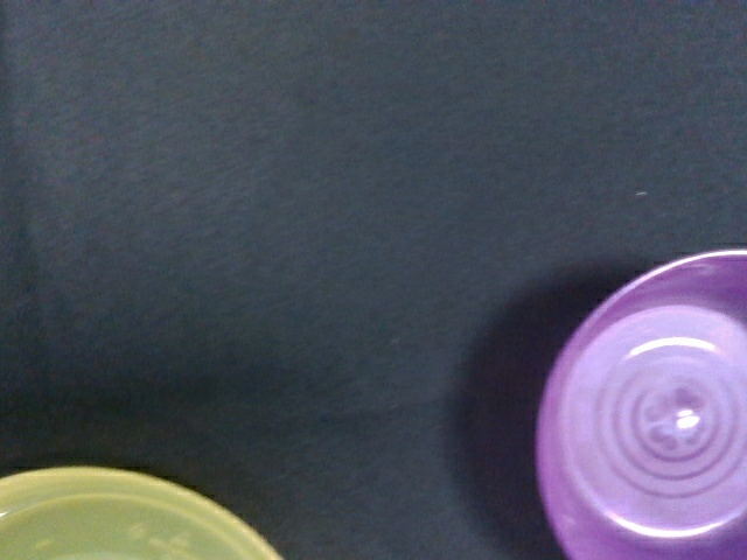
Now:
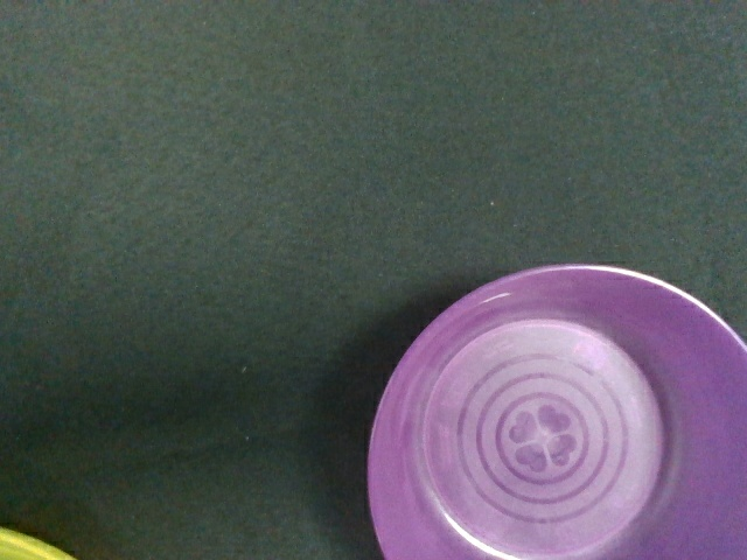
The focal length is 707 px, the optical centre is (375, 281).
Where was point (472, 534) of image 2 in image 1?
[604, 506]
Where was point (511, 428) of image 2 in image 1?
[646, 408]
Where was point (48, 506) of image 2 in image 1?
[202, 462]
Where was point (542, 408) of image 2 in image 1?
[676, 391]
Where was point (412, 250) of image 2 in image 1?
[560, 234]
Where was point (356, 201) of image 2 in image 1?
[509, 185]
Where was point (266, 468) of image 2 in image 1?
[411, 435]
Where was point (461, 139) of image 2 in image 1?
[614, 130]
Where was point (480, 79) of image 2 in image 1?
[635, 73]
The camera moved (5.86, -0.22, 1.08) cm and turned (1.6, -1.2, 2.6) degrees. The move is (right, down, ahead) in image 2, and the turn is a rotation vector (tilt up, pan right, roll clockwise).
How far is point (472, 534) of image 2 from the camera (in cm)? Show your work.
Same point in image 1: (604, 506)
Lens distortion: small
With the camera's turn undone = (604, 506) rotated by (-1.6, 1.2, -2.6) degrees = (633, 518)
Disparity in x = 633 - 472 = 161 px
Pixels from centre = 633 - 375 = 258 px
Depth = (focal length × move right - pixels from centre × move ahead) / disparity = (707 × 5.86 - 258 × 1.08) / 161 = (4143.02 - 278.64) / 161 = 3864.38 / 161 = 24.0 cm
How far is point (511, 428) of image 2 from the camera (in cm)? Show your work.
Same point in image 1: (646, 408)
Lens distortion: small
With the camera's turn undone = (646, 408) rotated by (-1.6, 1.2, -2.6) degrees = (671, 417)
Disparity in x = 671 - 511 = 160 px
Pixels from centre = 671 - 375 = 296 px
Depth = (focal length × move right - pixels from centre × move ahead) / disparity = (707 × 5.86 - 296 × 1.08) / 160 = (4143.02 - 319.68) / 160 = 3823.34 / 160 = 23.9 cm
